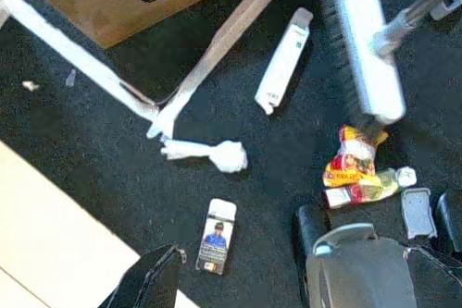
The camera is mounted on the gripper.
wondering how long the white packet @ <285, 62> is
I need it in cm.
17.4 centimetres

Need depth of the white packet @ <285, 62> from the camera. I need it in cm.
59.8 centimetres

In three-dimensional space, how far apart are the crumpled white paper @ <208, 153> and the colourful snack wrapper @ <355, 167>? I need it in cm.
24.3 centimetres

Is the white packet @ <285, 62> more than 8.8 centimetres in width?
no

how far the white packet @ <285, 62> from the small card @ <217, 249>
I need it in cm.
32.7 centimetres

